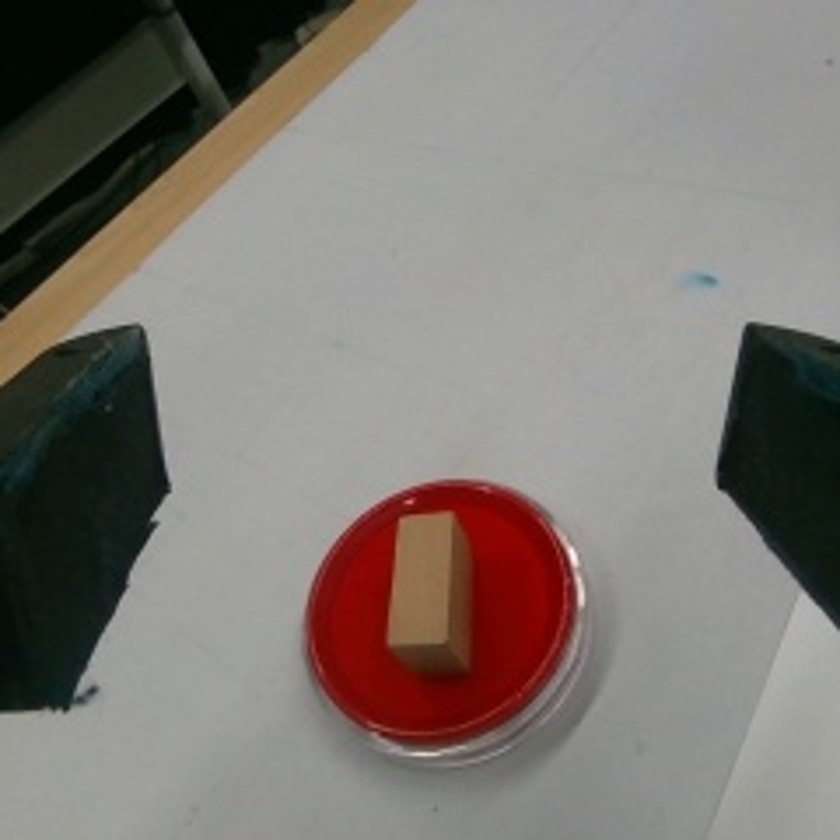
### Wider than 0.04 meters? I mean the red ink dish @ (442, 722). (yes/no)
yes

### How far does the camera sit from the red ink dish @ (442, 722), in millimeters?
188 millimeters

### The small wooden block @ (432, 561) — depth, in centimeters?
19.0 centimeters

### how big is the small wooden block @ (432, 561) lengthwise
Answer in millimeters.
39 millimeters

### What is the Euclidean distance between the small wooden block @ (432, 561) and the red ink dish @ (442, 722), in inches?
1.6 inches

